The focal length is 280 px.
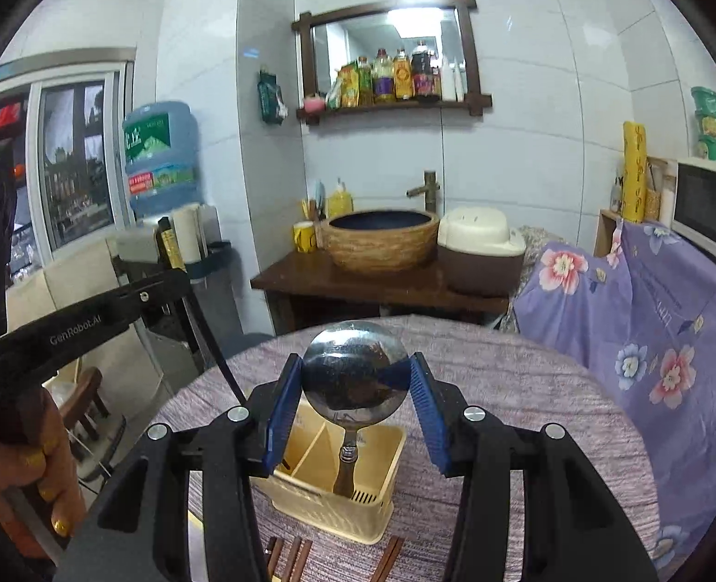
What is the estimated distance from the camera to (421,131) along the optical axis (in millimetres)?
941

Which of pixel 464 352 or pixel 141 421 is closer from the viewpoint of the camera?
pixel 464 352

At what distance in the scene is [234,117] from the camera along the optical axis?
72.6cm

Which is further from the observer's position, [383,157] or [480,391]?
[383,157]

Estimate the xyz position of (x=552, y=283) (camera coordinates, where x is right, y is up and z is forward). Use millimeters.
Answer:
(487, 18, 588)

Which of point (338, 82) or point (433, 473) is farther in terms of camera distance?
point (338, 82)

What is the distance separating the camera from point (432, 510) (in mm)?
239

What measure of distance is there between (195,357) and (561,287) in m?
1.142

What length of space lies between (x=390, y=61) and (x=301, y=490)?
1174 millimetres

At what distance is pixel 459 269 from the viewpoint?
65.5 cm

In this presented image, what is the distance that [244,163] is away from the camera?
0.804 m

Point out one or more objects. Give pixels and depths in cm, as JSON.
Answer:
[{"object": "purple tablecloth", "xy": [517, 382], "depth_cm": 39.2}, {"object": "caddy", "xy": [328, 498], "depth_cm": 14.9}, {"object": "basin", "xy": [381, 239], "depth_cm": 73.5}, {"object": "rice cooker", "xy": [480, 249], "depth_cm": 59.8}, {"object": "steel spoon", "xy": [355, 371], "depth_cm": 10.9}]

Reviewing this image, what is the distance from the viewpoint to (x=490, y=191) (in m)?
0.957

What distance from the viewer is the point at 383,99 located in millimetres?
854

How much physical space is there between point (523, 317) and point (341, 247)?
531 mm

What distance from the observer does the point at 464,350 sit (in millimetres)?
488

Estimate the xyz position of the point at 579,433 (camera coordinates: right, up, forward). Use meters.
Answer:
(0.314, -0.204, 0.272)

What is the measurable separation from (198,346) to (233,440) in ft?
3.243
